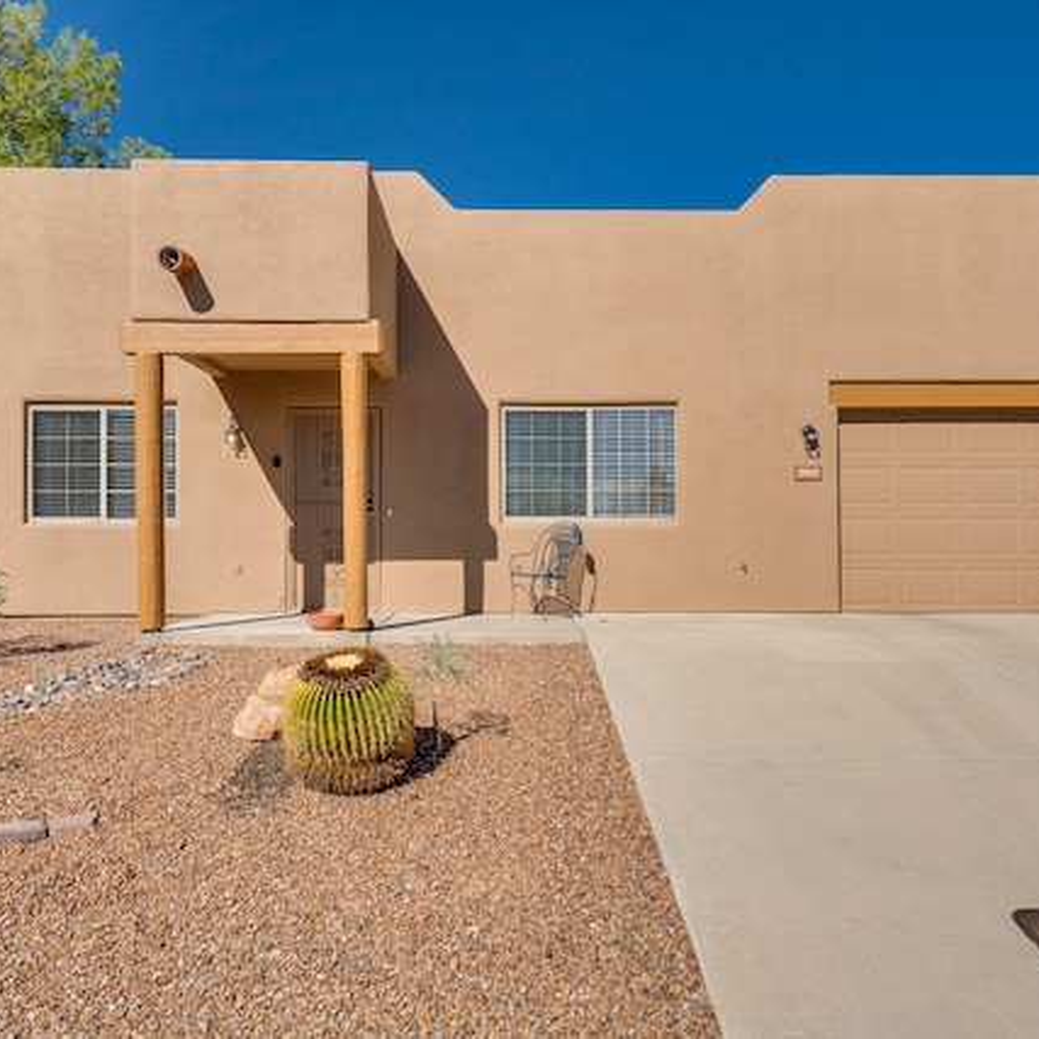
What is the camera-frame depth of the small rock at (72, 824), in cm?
301.8
